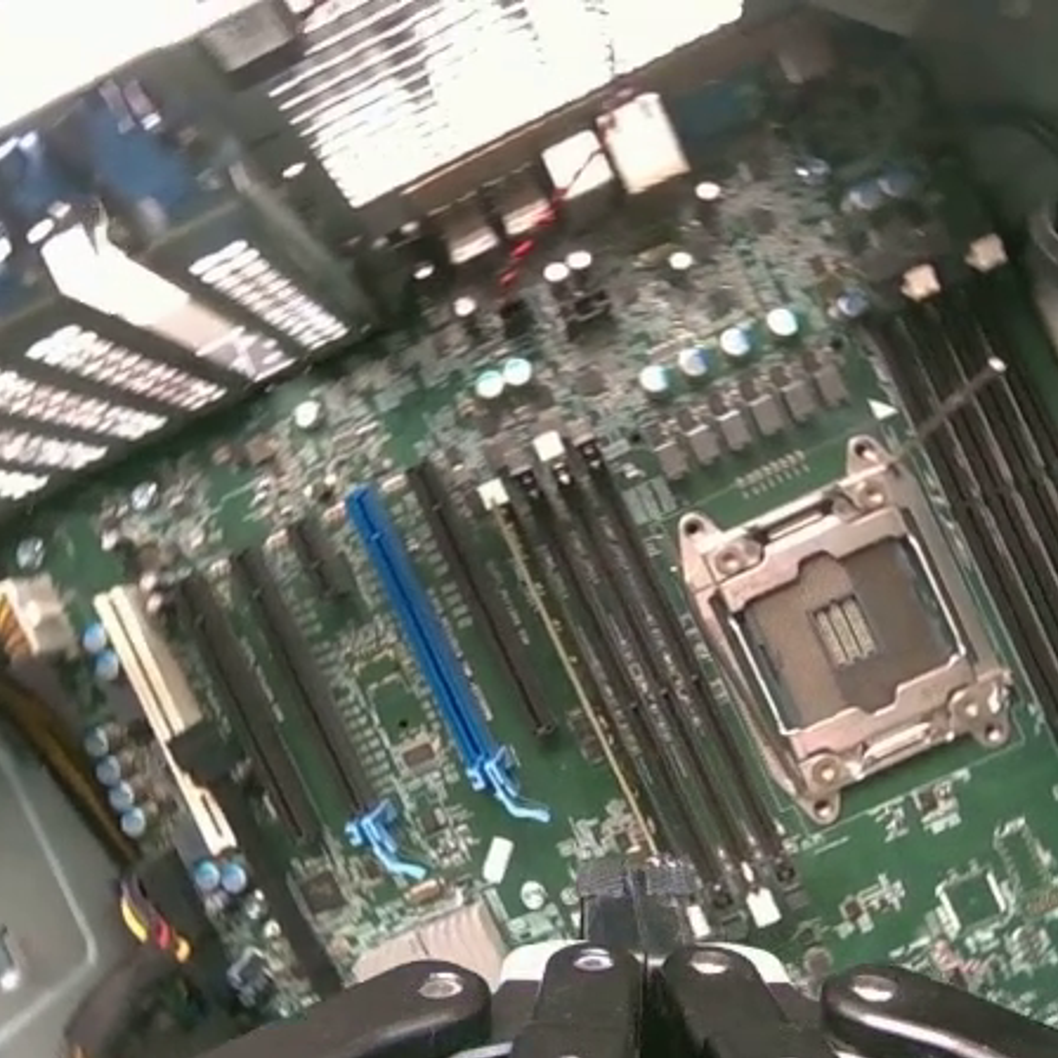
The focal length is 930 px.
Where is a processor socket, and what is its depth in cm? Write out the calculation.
Position in the image: (837, 612)
Edge pixels: (787, 506), (907, 758)
Span in pixels = √((907 − 787)² + (758 − 506)²) = 279 px
True span ≈ 8.3 cm
Depth = focal length × true span ÷ span in pixels = 930 × 8.3 ÷ 279 = 27.7 cm
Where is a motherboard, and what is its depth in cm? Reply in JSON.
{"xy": [704, 549], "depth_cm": 28.0}
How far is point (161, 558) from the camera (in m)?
0.292
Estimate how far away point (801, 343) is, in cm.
28.0
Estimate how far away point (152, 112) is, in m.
0.162
